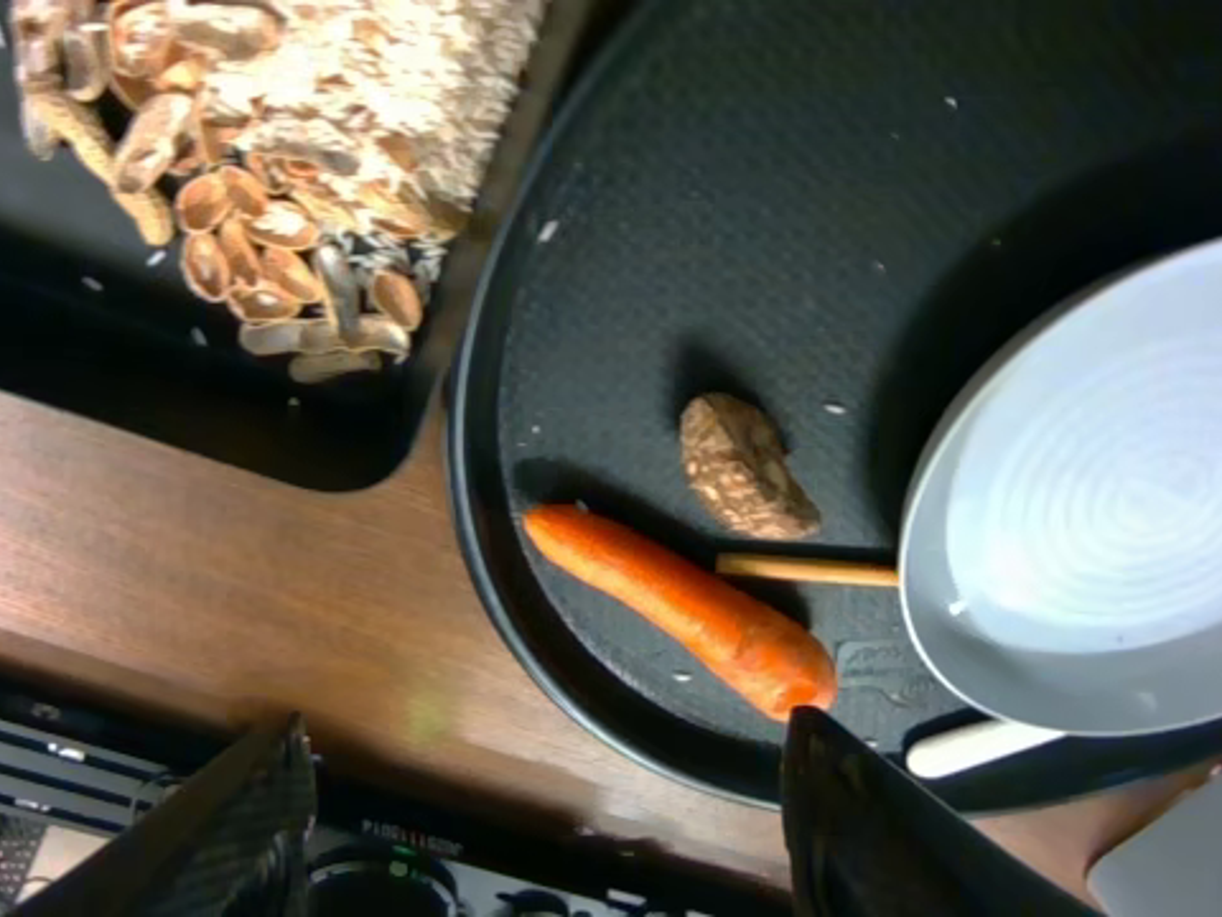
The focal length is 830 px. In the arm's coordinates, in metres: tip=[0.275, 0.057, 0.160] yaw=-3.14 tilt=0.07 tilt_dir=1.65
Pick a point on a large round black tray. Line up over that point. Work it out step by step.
Large round black tray: at (843, 177)
Where the gripper would land: (551, 283)
Offset right in the picture ≈ 0.080 m
Offset up in the picture ≈ 0.031 m
Picture right, in the arm's axes = (cos(yaw), sin(yaw)) = (cos(-3.14), sin(-3.14)) = (-1.000, -0.002)
Picture up, in the arm's axes = (-sin(yaw), cos(yaw)) = (0.002, -1.000)
Move = offset right * picture right + offset up * picture up = 0.080 * (-1.000, -0.002) + 0.031 * (0.002, -1.000) = (-0.080, -0.031) m
New position = tip + move = (0.275, 0.057) + (-0.080, -0.031) = (0.195, 0.026) m
Length of the move = sqrt((-0.080)^2 + (-0.031)^2) = 0.086 m
Lined up already (within 0.02 m)? 0.086 >= 0.02, so no
